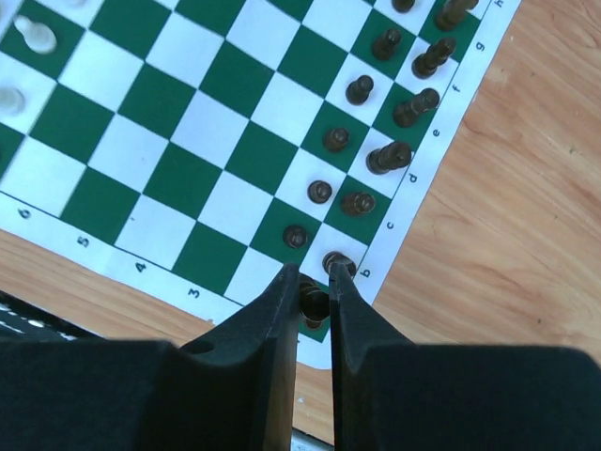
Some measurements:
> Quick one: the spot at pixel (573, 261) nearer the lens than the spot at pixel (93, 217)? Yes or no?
No.
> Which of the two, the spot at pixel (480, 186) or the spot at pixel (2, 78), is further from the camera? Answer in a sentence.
The spot at pixel (480, 186) lies farther out.
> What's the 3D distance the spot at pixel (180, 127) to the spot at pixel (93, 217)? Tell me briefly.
Straight line: 77 mm.
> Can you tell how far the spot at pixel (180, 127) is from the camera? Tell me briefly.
About 263 mm.
